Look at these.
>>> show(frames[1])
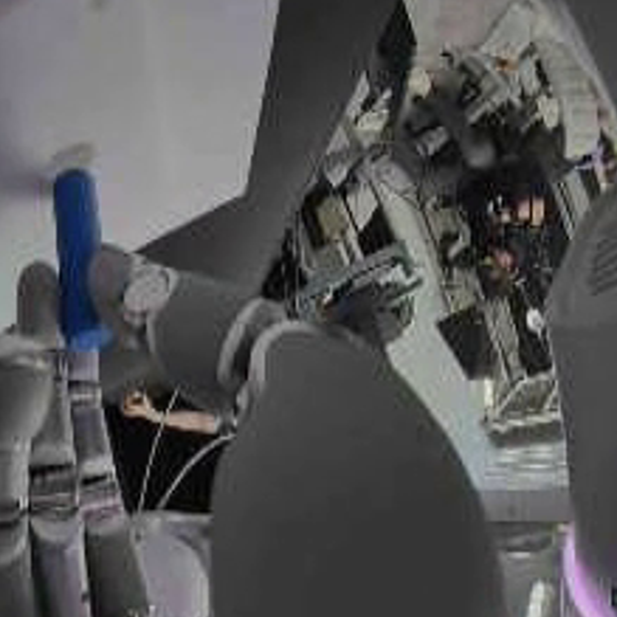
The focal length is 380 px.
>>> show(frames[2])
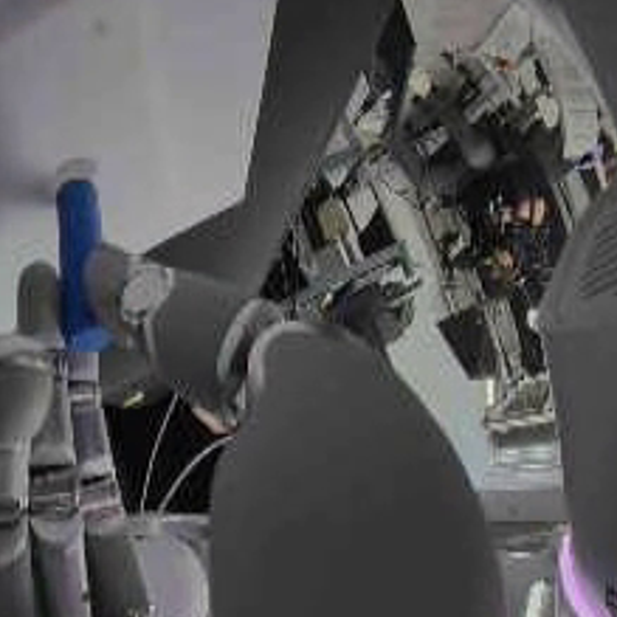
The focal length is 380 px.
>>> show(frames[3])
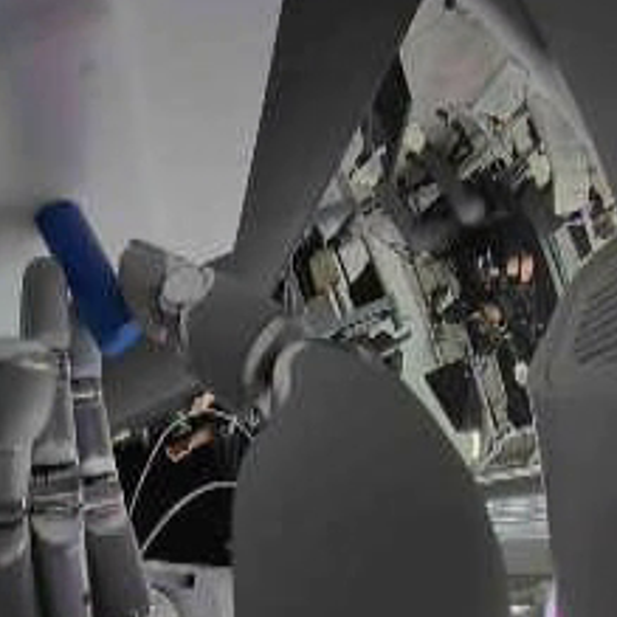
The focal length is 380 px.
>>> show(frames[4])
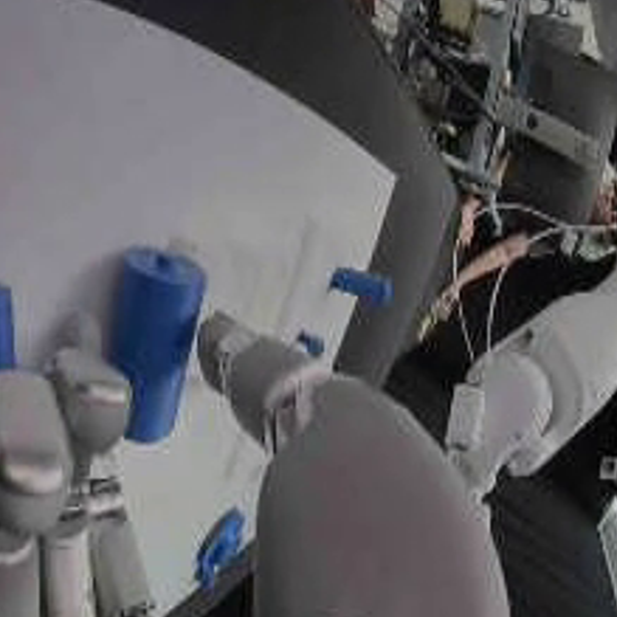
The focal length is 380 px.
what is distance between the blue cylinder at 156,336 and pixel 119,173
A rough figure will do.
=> 51 mm
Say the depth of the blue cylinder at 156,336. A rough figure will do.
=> 133 mm
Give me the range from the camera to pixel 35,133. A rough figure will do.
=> 91 mm
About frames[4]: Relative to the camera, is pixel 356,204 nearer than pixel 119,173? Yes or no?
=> No
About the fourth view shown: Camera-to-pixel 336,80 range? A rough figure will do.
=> 237 mm
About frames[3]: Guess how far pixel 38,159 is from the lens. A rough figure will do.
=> 90 mm
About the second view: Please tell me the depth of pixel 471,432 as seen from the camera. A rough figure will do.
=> 3705 mm
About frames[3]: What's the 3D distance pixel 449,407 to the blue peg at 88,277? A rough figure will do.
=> 3661 mm
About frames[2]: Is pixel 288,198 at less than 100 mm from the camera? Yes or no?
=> No
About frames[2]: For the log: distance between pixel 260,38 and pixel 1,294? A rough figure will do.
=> 153 mm
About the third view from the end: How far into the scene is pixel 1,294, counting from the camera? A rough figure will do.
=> 146 mm
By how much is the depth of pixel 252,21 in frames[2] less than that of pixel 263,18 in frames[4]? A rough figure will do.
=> 41 mm
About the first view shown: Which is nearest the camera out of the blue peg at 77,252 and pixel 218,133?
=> The blue peg at 77,252
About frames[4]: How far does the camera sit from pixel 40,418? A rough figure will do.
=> 57 mm
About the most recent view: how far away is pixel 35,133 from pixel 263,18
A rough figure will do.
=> 114 mm
